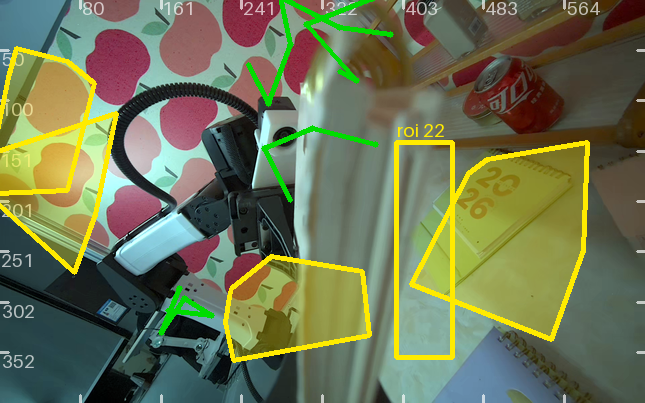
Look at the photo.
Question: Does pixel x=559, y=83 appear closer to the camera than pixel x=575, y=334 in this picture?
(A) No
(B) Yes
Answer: (A)

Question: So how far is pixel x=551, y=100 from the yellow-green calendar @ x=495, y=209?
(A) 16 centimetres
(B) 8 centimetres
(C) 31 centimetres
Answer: (A)

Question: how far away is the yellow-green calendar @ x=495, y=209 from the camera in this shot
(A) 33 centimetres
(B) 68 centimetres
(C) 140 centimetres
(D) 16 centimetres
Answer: (A)

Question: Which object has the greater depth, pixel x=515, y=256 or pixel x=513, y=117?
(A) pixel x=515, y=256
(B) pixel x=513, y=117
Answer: (B)

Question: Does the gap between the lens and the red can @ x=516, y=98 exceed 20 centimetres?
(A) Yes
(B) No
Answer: (A)

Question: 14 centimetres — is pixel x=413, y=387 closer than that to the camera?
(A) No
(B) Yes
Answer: (A)

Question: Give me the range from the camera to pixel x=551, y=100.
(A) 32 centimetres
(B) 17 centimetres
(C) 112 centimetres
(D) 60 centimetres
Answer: (A)

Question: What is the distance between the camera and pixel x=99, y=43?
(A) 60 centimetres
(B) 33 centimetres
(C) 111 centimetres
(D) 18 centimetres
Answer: (A)

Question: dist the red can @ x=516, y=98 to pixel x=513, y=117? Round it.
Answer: 3 centimetres

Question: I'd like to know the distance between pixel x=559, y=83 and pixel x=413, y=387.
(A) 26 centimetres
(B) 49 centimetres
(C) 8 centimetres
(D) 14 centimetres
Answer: (B)

